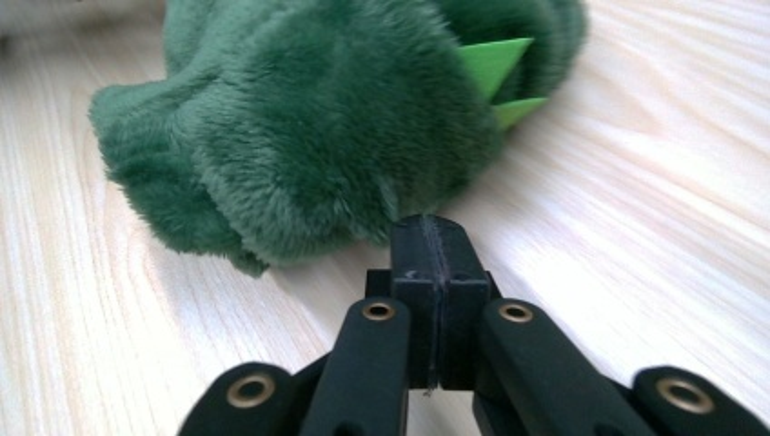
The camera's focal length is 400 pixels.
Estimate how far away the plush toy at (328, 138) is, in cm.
10.7
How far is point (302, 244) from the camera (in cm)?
11.2
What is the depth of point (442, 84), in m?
0.108
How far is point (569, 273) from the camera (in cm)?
11.8
